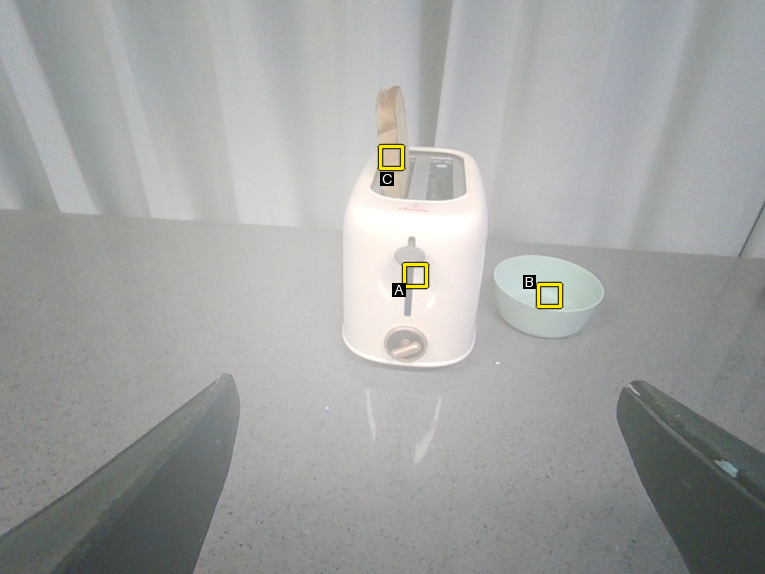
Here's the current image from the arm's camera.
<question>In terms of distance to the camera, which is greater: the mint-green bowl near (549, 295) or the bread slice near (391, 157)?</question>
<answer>The mint-green bowl</answer>
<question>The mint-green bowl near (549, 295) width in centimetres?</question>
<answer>About 11.5 cm</answer>
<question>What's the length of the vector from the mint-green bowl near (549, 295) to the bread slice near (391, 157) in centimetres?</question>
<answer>About 28.0 cm</answer>
